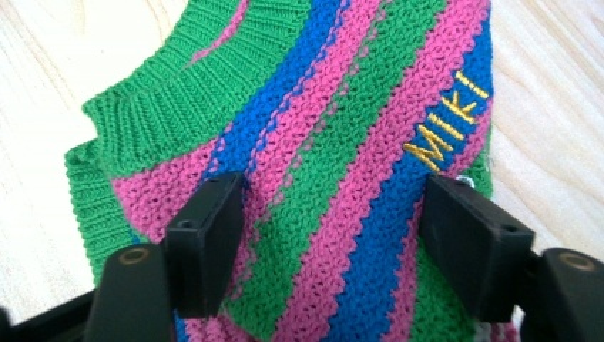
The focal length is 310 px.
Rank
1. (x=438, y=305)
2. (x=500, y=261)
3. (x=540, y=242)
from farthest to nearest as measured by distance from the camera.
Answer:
(x=540, y=242)
(x=438, y=305)
(x=500, y=261)

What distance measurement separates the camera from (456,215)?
0.073 m

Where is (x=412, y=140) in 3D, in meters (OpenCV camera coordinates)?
(0.032, -0.009, 0.090)

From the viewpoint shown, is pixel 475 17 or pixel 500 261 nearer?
pixel 500 261

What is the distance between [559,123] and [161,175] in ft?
0.484

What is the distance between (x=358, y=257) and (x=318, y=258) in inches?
0.43

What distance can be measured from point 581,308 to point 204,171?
85 mm

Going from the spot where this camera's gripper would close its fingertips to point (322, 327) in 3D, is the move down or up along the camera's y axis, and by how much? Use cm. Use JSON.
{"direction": "down", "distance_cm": 3.5}

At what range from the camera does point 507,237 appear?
60mm

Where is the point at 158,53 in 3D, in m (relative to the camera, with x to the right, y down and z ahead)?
(-0.050, -0.041, 0.108)

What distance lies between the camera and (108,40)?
12.3 centimetres

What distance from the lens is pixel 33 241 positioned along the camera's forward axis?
0.345 feet

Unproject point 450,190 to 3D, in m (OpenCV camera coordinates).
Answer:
(0.038, 0.005, 0.078)

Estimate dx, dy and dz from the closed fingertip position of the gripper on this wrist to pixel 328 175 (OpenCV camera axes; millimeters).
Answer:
(-1, -5, -24)

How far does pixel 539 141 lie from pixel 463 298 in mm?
84

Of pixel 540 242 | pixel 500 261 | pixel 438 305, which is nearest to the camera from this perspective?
pixel 500 261

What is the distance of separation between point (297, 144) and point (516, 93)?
0.098 metres

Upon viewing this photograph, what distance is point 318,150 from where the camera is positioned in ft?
0.294

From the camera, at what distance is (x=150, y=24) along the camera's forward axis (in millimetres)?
125

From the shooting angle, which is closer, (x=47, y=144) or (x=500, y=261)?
(x=500, y=261)

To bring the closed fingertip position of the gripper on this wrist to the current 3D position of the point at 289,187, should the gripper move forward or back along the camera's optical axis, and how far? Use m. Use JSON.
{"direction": "back", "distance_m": 0.025}

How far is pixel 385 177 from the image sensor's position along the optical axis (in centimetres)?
8.9

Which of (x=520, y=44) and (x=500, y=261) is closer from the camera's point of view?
(x=500, y=261)

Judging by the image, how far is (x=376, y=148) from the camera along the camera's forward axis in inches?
3.55

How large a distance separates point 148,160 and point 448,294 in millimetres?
92

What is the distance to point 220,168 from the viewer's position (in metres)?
0.090

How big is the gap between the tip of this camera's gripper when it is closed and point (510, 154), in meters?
0.073
